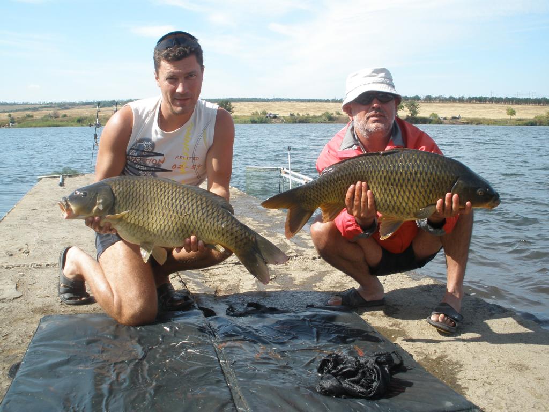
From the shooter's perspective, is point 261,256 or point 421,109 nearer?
point 261,256

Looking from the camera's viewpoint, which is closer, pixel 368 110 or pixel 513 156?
pixel 368 110

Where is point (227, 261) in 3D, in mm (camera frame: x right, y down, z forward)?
(-396, 468, 4203)

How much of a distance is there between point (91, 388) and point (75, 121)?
70.6 metres

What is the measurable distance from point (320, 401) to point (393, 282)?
1966 millimetres

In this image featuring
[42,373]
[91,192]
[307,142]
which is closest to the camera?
[42,373]

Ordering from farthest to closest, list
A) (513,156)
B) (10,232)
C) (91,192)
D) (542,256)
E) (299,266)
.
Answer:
(513,156) > (542,256) > (10,232) > (299,266) > (91,192)

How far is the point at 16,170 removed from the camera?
1755 centimetres

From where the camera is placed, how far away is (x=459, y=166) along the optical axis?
8.96ft

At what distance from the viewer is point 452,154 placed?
19.6 metres

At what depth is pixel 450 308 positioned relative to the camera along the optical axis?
2.94 m

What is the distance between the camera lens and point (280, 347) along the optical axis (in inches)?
97.0

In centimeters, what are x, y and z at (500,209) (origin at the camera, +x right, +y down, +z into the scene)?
(418, 6, 922)

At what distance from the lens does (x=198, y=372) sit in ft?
6.97

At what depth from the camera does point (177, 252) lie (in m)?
3.17

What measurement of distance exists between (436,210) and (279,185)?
7.77m

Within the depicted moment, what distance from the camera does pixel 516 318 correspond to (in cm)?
308

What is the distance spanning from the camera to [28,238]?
487 cm

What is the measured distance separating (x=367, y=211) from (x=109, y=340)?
5.00 ft

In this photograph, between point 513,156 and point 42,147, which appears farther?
point 42,147

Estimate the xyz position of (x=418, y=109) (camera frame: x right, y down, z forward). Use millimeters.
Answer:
(20091, -13456, 69312)

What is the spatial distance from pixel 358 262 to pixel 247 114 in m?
74.3

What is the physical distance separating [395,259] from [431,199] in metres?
0.66
